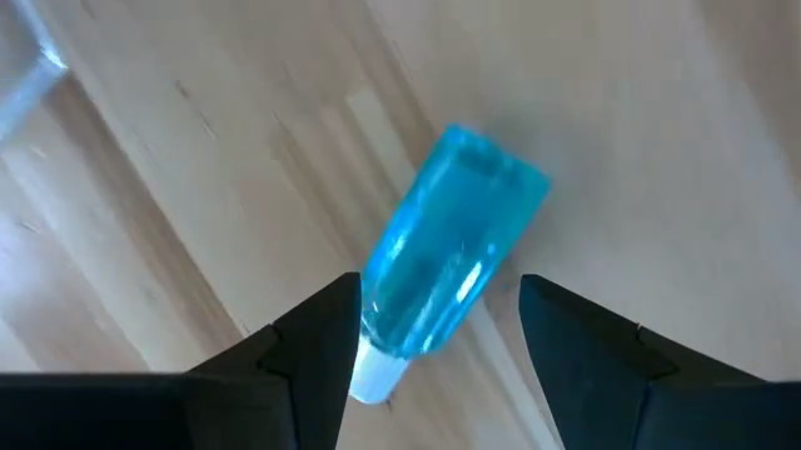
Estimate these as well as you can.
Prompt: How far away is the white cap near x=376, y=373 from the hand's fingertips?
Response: Roughly 1.6 inches

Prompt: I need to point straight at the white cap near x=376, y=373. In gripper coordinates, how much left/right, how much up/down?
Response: Left 0.7 inches; down 1.3 inches

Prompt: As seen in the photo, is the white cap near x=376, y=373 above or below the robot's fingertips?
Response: Below

